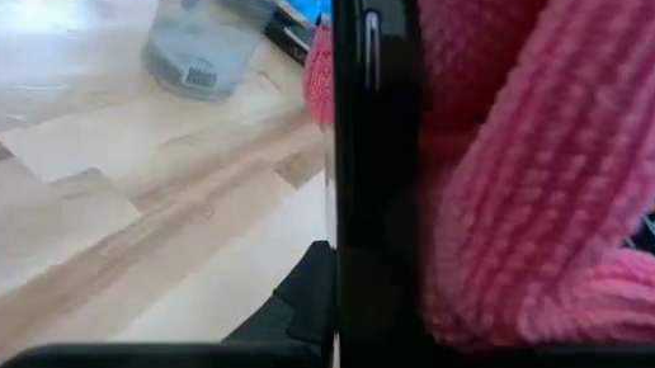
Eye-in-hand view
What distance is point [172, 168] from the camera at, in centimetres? 29.0 cm
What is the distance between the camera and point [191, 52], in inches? 13.3 in
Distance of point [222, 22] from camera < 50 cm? yep
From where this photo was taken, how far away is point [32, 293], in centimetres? 18.2 cm
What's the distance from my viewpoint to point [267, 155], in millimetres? 370 mm
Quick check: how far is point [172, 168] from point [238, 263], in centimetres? 8.7 cm
